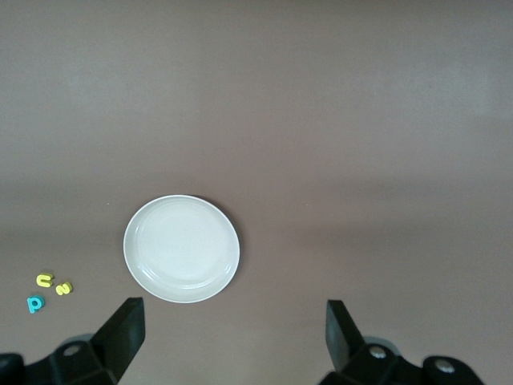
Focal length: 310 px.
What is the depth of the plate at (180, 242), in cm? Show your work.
Real size ≈ 19.9 cm
Edge pixels: (123, 249), (239, 249)
Apparent size = 239 − 123 = 116 px
Distance = focal length × real size / apparent size = 310 × 19.9 / 116 = 53.2 cm
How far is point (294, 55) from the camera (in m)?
0.488
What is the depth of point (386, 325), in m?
0.595
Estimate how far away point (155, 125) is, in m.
0.508
